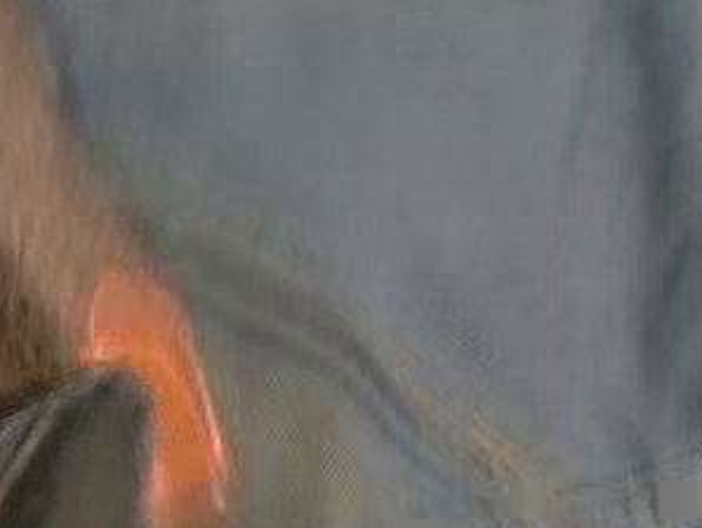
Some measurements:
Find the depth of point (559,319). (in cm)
23.4cm
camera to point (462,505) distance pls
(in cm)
20.5cm
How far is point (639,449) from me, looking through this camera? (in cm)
22.8cm
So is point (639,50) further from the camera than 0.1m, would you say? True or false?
true
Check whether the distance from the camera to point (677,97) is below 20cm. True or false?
false
